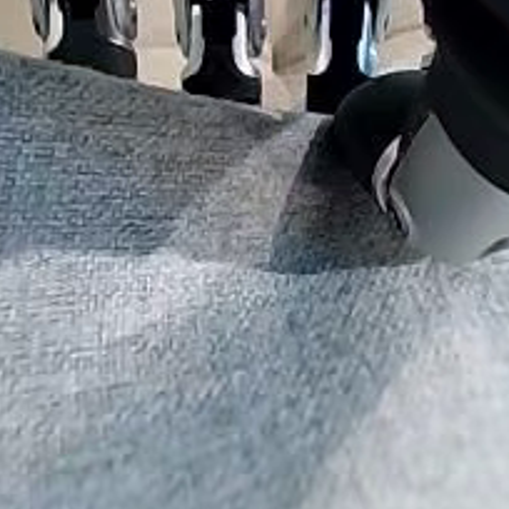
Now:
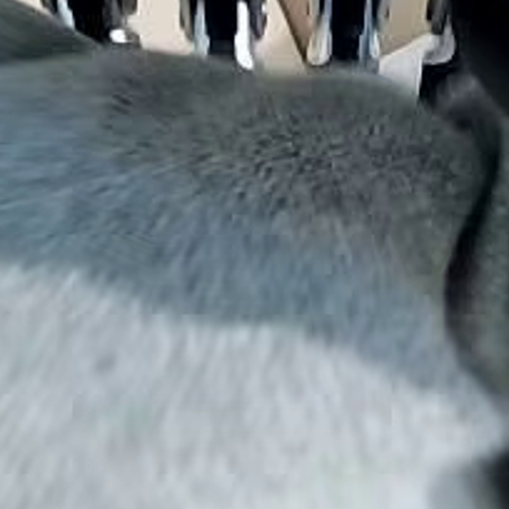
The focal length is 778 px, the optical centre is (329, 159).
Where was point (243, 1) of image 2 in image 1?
on the gripper
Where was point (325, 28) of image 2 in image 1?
on the gripper
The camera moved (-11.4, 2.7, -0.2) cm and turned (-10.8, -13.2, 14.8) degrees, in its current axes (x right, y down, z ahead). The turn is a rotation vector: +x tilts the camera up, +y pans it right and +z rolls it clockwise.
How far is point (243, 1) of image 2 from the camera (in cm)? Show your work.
Same point in image 1: it moves with the camera, so can't triangulate
Depth by eye ≈ 14.5 cm
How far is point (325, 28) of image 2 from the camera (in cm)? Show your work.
Same point in image 1: it moves with the camera, so can't triangulate
Depth by eye ≈ 16.0 cm
